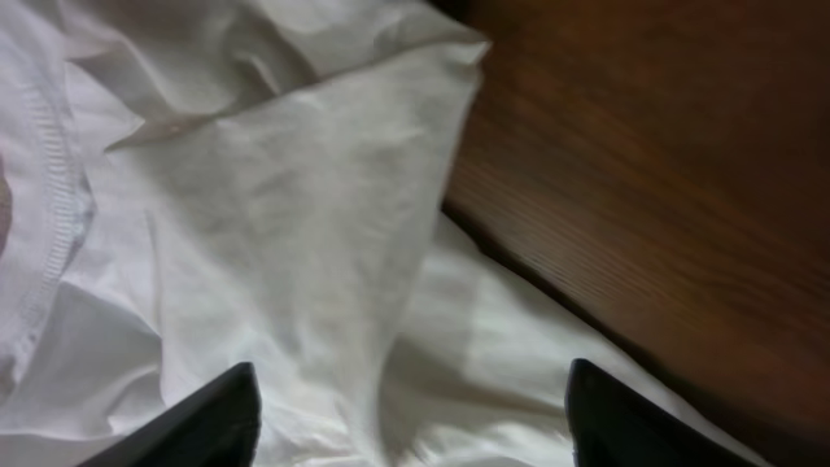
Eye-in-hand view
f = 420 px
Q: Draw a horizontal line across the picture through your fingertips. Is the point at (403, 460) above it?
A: no
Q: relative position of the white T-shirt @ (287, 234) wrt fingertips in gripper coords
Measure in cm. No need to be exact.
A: left by 5 cm, up by 0 cm, forward by 7 cm
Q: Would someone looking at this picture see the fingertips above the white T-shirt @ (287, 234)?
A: no
